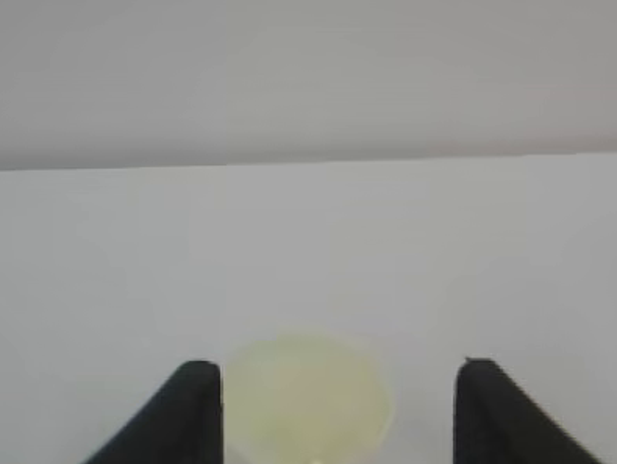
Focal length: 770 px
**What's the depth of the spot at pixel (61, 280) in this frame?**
approximately 46.0 cm

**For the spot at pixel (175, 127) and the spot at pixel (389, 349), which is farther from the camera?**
the spot at pixel (175, 127)

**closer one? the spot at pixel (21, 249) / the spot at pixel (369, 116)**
the spot at pixel (21, 249)

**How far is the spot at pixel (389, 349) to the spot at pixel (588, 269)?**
approximately 16.1 cm

